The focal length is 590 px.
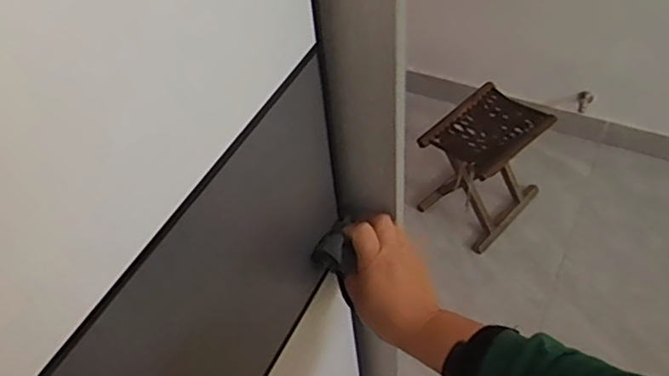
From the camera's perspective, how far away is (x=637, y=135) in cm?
171.2

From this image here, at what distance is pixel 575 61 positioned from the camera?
63.30 inches

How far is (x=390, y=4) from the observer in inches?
15.78

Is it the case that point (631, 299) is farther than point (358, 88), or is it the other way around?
point (631, 299)

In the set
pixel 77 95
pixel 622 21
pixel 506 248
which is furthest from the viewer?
pixel 506 248

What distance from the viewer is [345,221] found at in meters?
0.563

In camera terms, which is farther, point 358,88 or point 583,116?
point 583,116

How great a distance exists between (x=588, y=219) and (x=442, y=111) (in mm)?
604

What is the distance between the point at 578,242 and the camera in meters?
1.553

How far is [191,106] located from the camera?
1.813 ft

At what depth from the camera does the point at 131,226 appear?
1.900 feet

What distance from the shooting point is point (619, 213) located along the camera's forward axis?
1595 millimetres

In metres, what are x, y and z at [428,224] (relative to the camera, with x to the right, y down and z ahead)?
(0.266, 0.102, 1.666)

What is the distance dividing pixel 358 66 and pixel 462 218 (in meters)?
1.265

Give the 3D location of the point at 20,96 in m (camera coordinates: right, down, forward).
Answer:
(-0.277, -0.081, 0.520)

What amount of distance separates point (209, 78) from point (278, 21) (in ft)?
0.281

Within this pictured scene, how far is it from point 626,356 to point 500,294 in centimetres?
31.2

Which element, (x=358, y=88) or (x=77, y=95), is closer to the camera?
(x=358, y=88)

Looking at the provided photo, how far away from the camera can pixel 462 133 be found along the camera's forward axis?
1.467 m

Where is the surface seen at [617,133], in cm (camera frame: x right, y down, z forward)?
(83.7, -16.0, 174.1)

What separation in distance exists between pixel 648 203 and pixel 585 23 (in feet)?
1.720

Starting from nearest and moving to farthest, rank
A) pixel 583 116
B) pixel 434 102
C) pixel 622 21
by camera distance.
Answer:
pixel 622 21 < pixel 583 116 < pixel 434 102

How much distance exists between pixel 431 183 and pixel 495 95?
0.314 m
